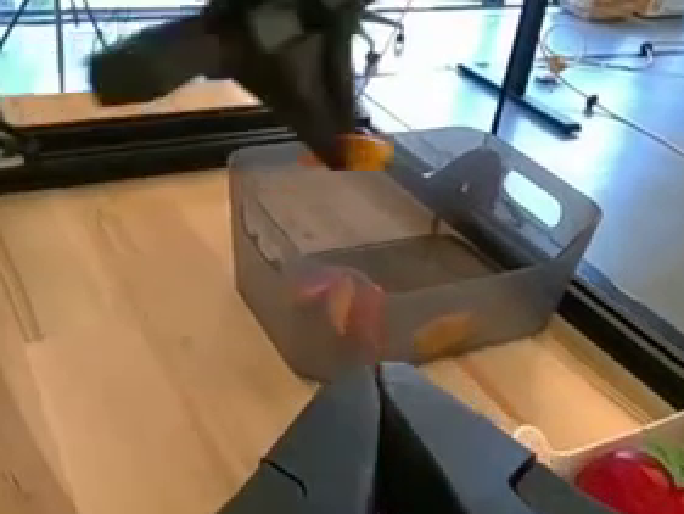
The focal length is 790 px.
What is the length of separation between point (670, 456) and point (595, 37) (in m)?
4.73

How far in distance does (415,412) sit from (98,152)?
54.8 centimetres

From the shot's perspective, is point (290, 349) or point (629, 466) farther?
point (290, 349)

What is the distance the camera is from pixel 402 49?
4126mm

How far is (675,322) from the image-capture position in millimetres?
2178

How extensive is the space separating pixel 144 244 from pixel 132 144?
0.391ft

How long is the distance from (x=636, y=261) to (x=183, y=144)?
2.09m

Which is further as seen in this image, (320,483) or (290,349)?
(290,349)

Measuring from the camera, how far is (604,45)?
15.033 feet

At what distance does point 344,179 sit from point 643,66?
4.11 meters

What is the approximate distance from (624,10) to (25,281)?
5.14 m

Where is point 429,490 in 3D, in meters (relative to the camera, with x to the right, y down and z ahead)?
(0.008, 0.022, 0.076)

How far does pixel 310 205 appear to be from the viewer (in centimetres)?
59.5

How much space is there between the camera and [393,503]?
87mm

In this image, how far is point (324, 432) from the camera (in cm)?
8.1

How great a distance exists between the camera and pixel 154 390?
0.41m

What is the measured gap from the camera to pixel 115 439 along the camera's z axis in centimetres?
37.3

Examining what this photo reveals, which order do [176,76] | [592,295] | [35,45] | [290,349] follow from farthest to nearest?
[35,45] > [592,295] > [290,349] > [176,76]

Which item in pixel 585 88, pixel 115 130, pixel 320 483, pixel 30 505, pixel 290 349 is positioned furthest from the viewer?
pixel 585 88

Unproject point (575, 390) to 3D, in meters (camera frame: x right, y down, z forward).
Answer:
(0.132, 0.076, 0.452)

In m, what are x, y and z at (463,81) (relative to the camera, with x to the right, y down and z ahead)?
(0.567, -0.820, 3.730)

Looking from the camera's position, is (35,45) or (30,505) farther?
(35,45)

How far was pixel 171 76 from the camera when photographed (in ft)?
0.98
